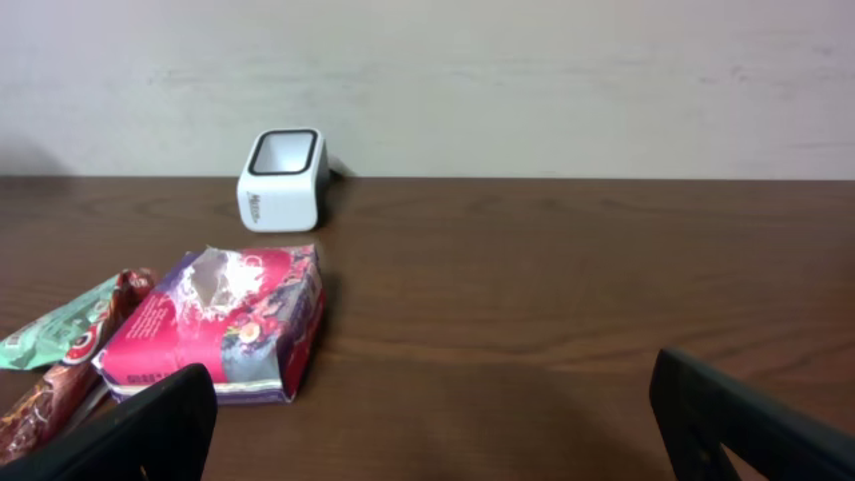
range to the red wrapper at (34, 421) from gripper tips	30cm
